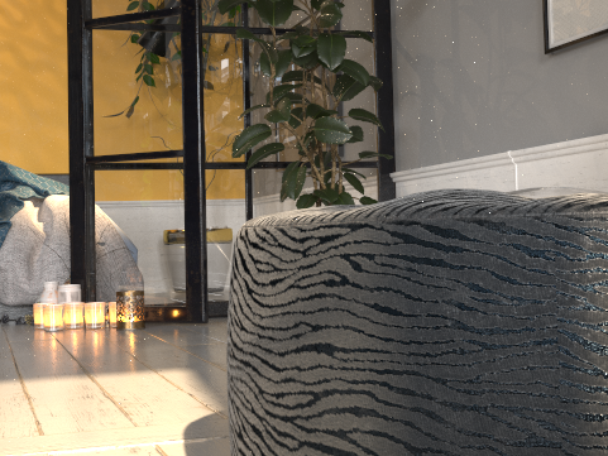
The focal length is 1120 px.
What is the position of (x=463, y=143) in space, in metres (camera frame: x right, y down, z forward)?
(0.61, -0.32, 4.25)

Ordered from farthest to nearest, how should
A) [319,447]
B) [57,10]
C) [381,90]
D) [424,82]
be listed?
[57,10] → [381,90] → [424,82] → [319,447]

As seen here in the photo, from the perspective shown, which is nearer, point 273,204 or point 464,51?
point 464,51

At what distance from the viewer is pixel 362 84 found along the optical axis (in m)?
4.58

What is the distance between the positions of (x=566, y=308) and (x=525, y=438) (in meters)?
0.10

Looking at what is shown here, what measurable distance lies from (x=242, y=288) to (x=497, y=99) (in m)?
3.06

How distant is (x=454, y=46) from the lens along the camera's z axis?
430 centimetres

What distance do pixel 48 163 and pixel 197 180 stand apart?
3.13 metres

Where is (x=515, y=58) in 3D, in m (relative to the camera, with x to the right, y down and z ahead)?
(0.73, -0.59, 3.81)

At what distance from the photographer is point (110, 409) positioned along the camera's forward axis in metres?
2.19

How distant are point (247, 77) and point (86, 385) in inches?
95.1

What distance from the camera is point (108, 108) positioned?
14.8 ft

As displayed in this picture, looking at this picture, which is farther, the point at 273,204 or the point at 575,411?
the point at 273,204

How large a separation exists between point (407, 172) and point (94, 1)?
1469 mm

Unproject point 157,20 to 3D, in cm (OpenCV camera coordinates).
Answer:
(-57, -81, 438)

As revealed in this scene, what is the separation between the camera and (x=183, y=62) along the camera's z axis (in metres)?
4.30

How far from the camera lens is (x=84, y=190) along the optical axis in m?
4.55

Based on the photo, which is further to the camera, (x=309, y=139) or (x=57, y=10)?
(x=57, y=10)

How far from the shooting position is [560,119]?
352cm

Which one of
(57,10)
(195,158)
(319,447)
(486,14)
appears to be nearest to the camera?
(319,447)

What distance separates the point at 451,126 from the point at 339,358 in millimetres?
3542

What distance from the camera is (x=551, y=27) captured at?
3.50m

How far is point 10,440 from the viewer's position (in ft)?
6.18
